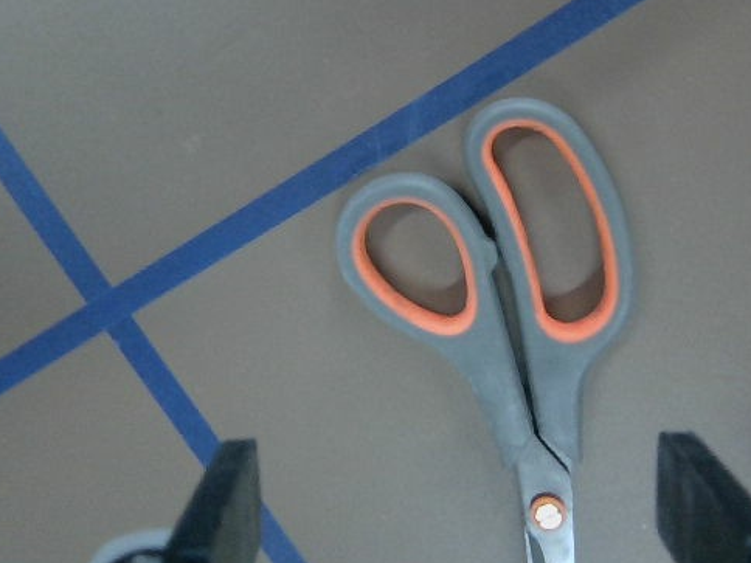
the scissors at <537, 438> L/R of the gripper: right
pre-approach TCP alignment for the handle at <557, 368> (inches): right: 1.3; up: 0.1
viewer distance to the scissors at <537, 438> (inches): 8.6
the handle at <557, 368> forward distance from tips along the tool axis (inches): 2.0
